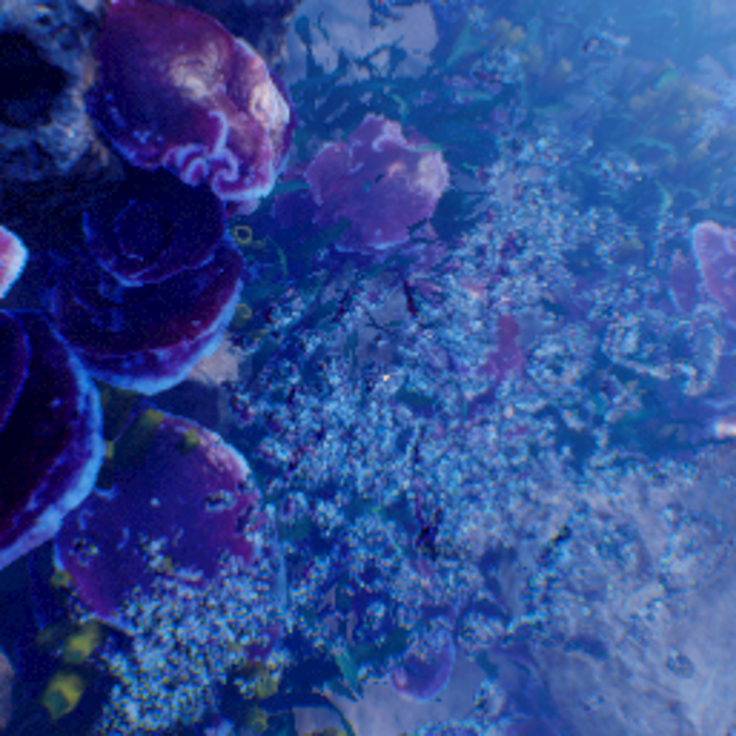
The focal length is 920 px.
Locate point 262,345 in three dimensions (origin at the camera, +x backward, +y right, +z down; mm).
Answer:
(-5231, -611, -158)

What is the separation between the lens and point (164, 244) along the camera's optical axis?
3.41m

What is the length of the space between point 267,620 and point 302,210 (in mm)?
2564

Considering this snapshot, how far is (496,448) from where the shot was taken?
672 cm

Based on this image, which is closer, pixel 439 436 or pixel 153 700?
pixel 153 700

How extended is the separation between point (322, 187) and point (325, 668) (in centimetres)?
288

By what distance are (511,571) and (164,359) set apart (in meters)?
3.11

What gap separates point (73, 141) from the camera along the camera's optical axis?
2.85 metres

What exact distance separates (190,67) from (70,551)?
2.21 metres

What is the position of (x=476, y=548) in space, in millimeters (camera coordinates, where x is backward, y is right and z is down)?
(-6447, 733, 1190)

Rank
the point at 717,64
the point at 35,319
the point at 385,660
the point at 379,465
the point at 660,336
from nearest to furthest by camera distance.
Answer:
the point at 35,319 < the point at 385,660 < the point at 379,465 < the point at 660,336 < the point at 717,64

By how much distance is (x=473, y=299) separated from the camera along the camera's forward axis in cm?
628

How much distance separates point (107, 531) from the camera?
427 centimetres

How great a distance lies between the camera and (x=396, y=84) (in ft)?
23.3

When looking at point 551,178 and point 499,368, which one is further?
point 551,178

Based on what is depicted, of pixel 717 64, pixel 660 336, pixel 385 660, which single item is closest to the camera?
pixel 385 660

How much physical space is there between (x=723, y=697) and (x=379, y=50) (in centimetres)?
523

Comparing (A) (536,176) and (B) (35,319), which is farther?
(A) (536,176)

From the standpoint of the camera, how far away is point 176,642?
14.7 feet

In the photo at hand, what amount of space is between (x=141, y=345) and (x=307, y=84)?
11.0 ft

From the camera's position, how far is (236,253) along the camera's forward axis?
3.82 metres

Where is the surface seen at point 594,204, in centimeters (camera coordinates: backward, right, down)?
(-803, 199, -148)

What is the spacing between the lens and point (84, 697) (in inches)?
172
